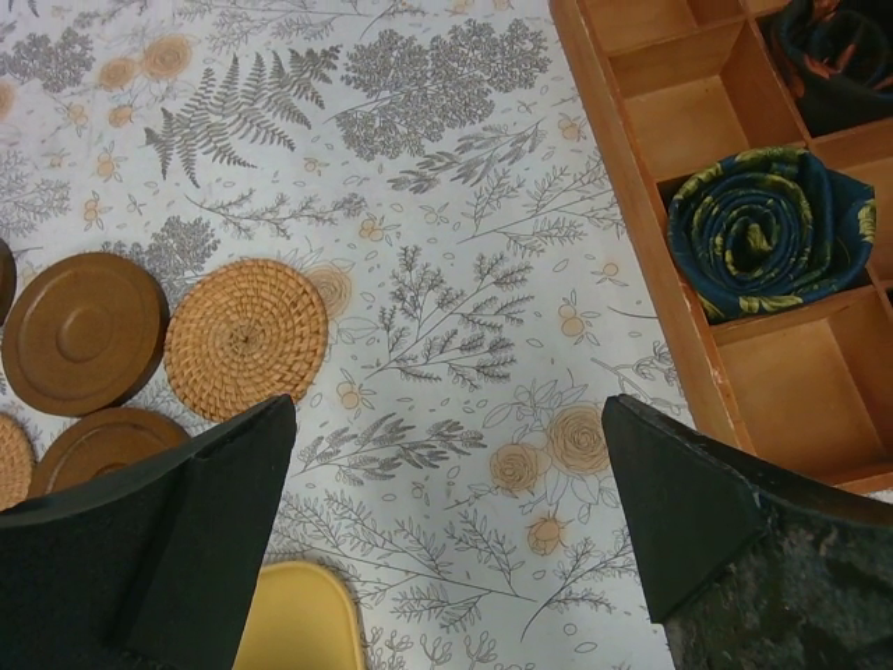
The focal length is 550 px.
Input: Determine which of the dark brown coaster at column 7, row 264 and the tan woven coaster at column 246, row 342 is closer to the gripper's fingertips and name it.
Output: The tan woven coaster
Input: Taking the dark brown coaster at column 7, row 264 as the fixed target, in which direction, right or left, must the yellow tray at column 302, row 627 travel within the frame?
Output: Left
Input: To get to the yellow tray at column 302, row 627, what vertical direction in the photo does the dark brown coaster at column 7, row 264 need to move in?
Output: Down
